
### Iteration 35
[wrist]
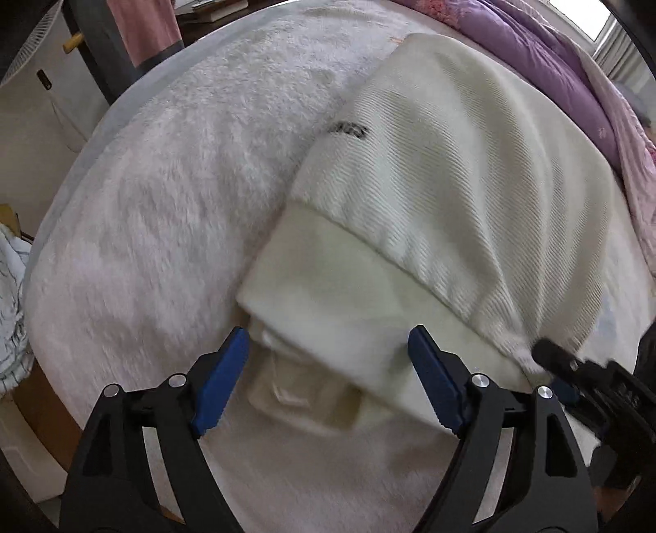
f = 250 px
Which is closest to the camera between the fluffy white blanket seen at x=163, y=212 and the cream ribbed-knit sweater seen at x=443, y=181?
the cream ribbed-knit sweater
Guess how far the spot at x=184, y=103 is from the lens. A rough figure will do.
20 centimetres

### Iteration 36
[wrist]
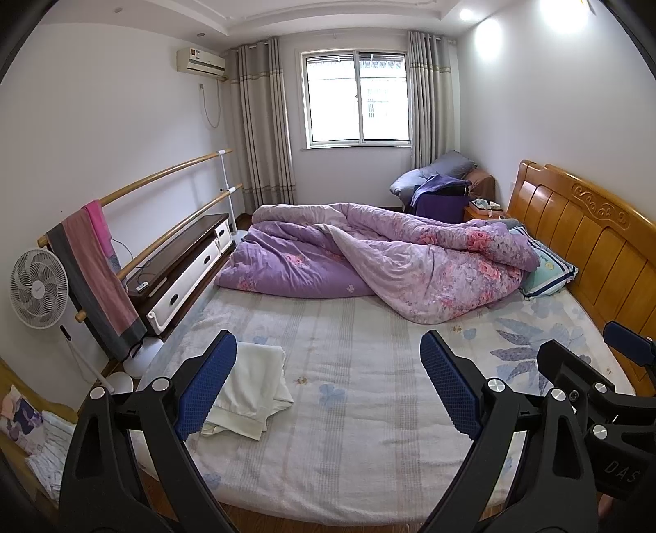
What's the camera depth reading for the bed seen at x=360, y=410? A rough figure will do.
66 centimetres
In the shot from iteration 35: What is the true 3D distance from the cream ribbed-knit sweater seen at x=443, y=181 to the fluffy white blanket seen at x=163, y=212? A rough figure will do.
20 centimetres
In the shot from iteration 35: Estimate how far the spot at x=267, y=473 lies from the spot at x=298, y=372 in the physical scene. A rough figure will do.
10 centimetres
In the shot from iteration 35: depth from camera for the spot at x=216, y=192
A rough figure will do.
17 centimetres
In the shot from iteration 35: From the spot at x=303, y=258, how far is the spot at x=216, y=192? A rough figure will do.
10 centimetres
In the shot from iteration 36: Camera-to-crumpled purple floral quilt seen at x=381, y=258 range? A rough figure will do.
112 centimetres
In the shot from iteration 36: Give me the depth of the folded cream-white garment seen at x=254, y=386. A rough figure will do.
69 centimetres
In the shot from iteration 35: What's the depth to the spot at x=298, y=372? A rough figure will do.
13 centimetres
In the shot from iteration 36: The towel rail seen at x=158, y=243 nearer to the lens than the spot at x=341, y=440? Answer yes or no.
no
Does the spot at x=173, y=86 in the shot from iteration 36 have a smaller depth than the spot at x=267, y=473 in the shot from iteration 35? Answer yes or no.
no
